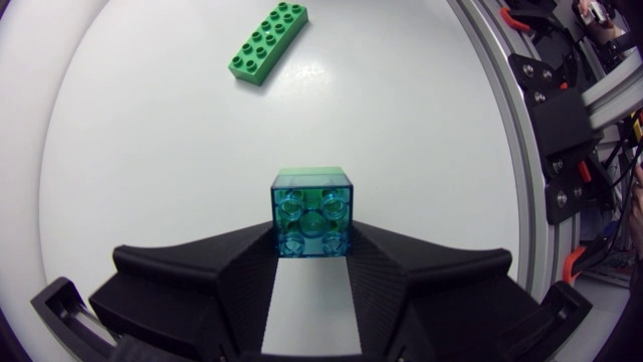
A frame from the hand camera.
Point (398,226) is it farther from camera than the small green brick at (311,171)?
yes
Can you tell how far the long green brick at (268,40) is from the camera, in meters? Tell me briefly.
About 0.178 meters from the camera.
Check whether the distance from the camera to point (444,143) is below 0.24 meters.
yes
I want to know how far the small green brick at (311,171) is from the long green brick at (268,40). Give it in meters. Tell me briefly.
approx 0.135 meters
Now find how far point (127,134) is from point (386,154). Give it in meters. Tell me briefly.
About 0.280 meters.
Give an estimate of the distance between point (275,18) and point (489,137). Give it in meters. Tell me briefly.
Somewhere around 0.232 meters.
